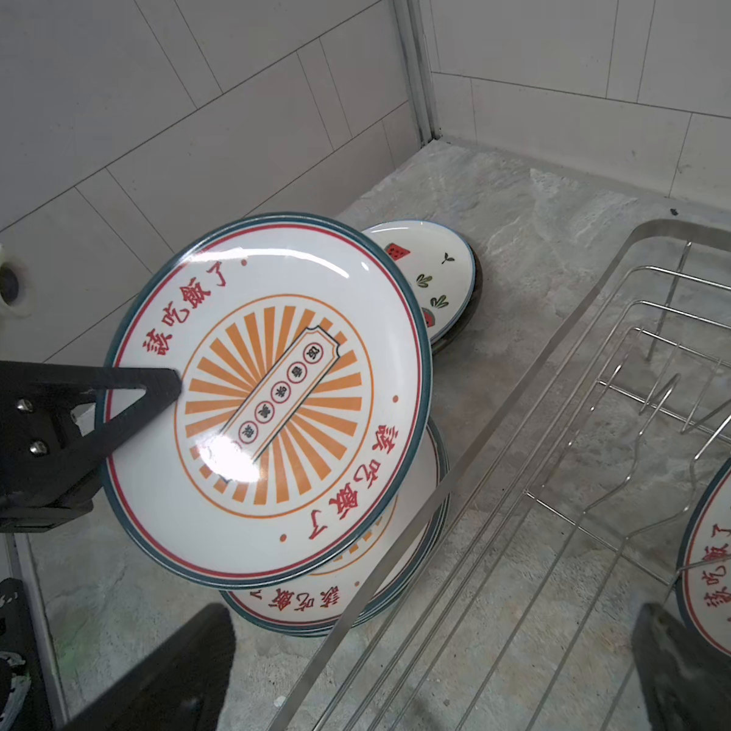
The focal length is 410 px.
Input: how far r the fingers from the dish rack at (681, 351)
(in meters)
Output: 0.360 m
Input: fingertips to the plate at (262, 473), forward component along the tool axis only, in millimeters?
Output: 107 mm
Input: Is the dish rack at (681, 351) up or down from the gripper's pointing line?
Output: down
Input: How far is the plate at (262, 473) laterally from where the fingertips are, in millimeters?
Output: 78 mm to the left
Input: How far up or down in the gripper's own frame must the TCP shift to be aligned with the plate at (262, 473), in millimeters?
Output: 39 mm down
